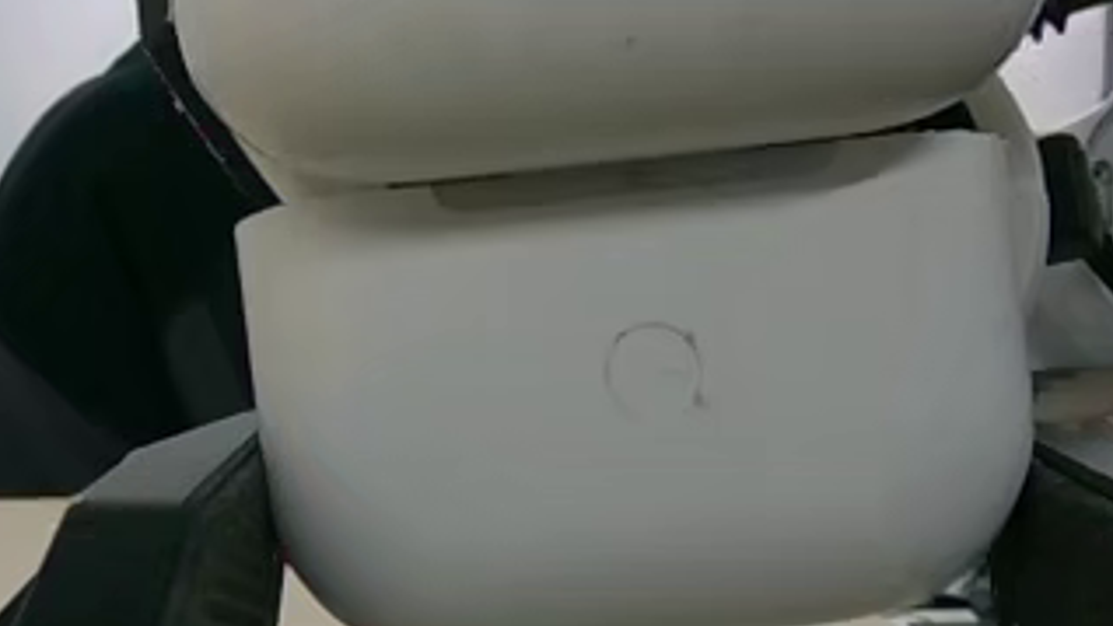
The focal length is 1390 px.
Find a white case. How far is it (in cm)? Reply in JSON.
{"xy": [677, 396], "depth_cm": 8.5}
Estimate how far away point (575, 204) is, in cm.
8.6
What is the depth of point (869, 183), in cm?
8.5
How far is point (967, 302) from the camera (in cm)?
8.6
